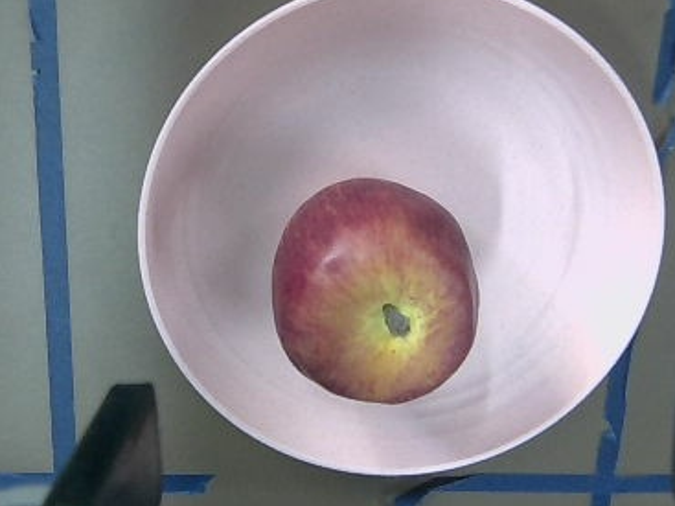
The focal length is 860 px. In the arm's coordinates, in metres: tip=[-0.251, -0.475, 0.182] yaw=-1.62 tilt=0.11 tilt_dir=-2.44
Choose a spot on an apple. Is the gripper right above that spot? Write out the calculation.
Apple: at (376, 293)
Spot straight below the gripper: (364, 198)
Offset right in the image ≈ 0.002 m
Offset up in the image ≈ -0.025 m
Image right, in the arm's axes = (cos(yaw), sin(yaw)) = (cos(-1.62), sin(-1.62)) = (-0.049, -0.999)
Image up, in the arm's axes = (-sin(yaw), cos(yaw)) = (0.999, -0.049)
Move = offset right × image right + offset up × image up = 0.002 × (-0.049, -0.999) + (-0.025) × (0.999, -0.049) = (-0.025, -0.001) m
New position = tip + move = (-0.251, -0.475) + (-0.025, -0.001) = (-0.276, -0.476) m
Length of the move = √((-0.025)² + (-0.001)²) = 0.025 m
Lined up (within 0.02 m)? 0.025 ≥ 0.02, so no
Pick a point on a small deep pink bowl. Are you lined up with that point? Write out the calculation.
Small deep pink bowl: at (440, 85)
Spot straight below the gripper: (364, 198)
Offset right in the image ≈ 0.033 m
Offset up in the image ≈ 0.031 m
Image right, in the arm's axes = (cos(yaw), sin(yaw)) = (cos(-1.62), sin(-1.62)) = (-0.049, -0.999)
Image up, in the arm's axes = (-sin(yaw), cos(yaw)) = (0.999, -0.049)
Move = offset right × image right + offset up × image up = 0.033 × (-0.049, -0.999) + 0.031 × (0.999, -0.049) = (0.029, -0.034) m
New position = tip + move = (-0.251, -0.475) + (0.029, -0.034) = (-0.222, -0.509) m
Length of the move = √(0.029² + (-0.034)²) = 0.045 m
Lined up (within 0.02 m)? 0.045 ≥ 0.02, so no
